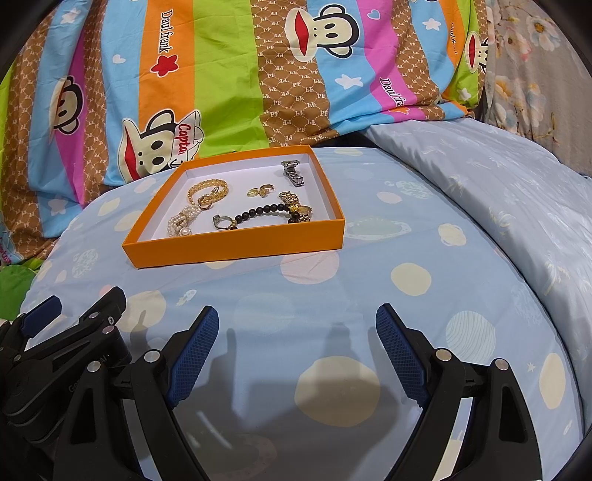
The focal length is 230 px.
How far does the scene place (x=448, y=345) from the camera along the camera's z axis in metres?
0.121

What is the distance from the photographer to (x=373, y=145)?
0.429 meters

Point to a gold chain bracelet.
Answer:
(207, 189)

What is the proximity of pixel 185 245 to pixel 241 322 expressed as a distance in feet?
0.272

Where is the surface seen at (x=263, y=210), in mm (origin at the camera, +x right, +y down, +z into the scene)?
(-36, -41, 241)

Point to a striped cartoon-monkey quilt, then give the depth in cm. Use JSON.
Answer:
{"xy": [259, 74], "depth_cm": 39.3}

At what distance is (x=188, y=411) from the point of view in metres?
0.101

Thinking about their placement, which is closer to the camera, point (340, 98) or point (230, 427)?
point (230, 427)

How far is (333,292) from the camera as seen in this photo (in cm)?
16.5

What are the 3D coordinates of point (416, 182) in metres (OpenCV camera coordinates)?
(0.172, -0.096, 0.289)

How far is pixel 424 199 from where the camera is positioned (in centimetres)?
25.4

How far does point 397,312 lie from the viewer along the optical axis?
147mm

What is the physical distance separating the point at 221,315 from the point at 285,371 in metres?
0.062

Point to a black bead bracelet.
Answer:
(266, 210)

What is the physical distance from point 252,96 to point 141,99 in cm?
25.3

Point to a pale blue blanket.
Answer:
[500, 192]

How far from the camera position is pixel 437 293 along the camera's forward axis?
0.154m

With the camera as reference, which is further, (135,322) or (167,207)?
(167,207)

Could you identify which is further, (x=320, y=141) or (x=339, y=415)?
(x=320, y=141)

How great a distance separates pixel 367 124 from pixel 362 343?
0.433m

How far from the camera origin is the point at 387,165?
334mm

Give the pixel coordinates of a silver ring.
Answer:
(222,222)

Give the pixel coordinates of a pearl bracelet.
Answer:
(181, 222)
